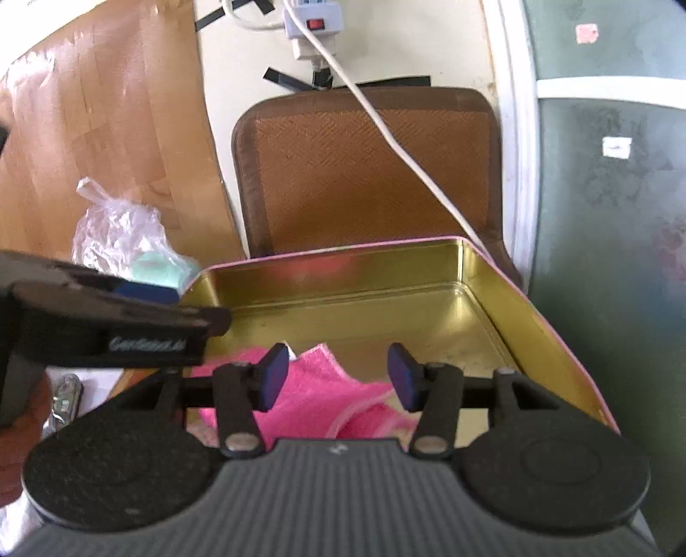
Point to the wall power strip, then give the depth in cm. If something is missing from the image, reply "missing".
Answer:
(312, 21), 26.4 centimeters
